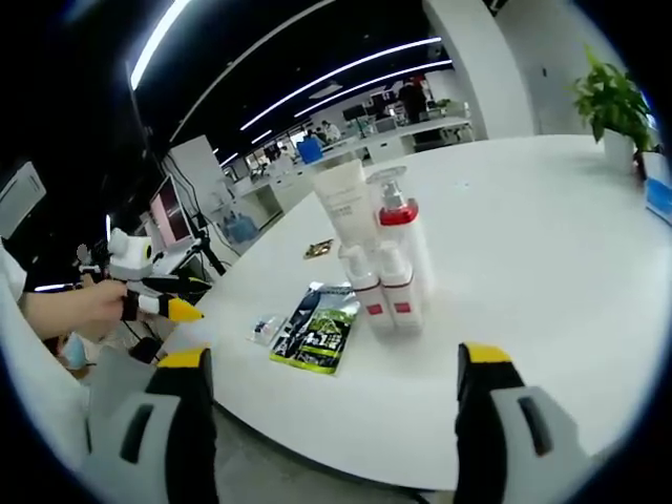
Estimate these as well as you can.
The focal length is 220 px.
Q: How far does the camera sit from the surface at (260, 195)? Report lengths in cm.
A: 375.1 cm
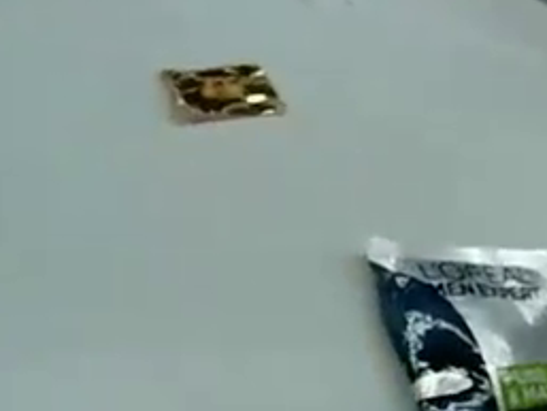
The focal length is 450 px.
Q: How far does the camera sit from the gold sachet at (220, 92)? Report lengths in cm.
A: 26.4 cm
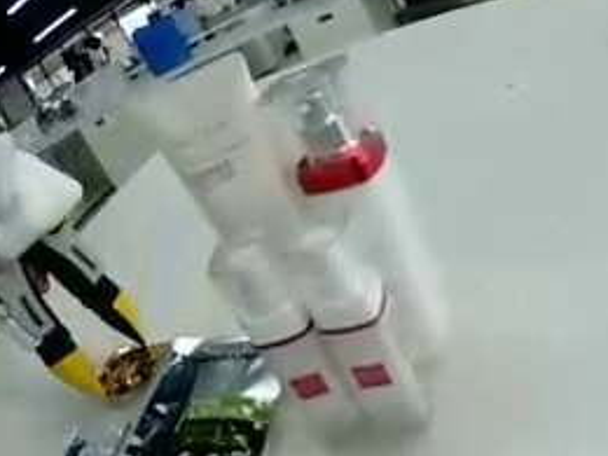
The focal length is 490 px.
Q: How far does the camera sit from the surface at (524, 216)? Report lengths in cm.
A: 32.5 cm
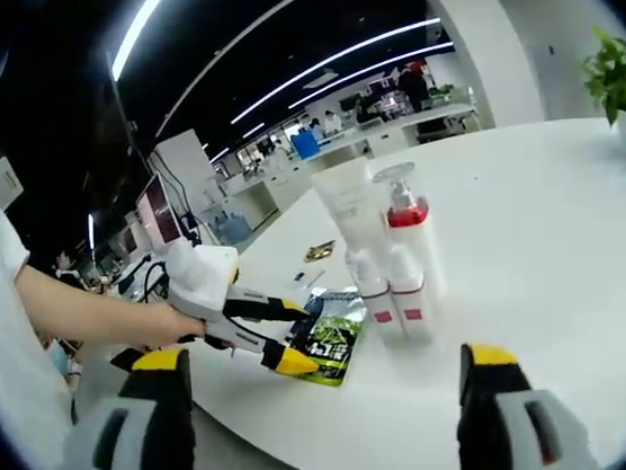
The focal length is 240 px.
Q: How far does the camera sit from the pouch at (332, 342)? Report lengths in cm.
A: 26.8 cm
